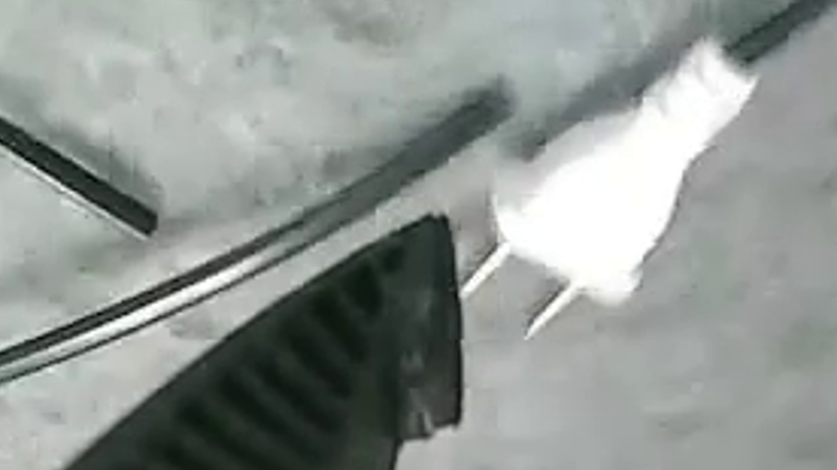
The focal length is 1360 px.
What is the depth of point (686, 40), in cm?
18.9
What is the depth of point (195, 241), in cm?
20.6
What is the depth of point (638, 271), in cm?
21.0
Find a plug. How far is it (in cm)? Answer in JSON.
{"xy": [583, 213], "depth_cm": 19.9}
